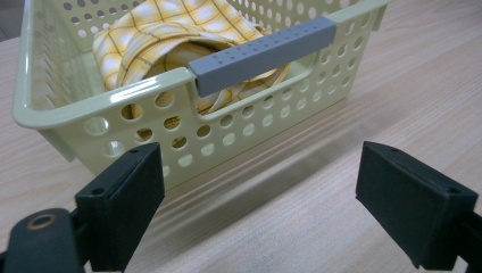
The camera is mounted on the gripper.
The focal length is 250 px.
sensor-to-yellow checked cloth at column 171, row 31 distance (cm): 18
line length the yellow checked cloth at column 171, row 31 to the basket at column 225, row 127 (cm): 9
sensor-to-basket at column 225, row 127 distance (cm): 15
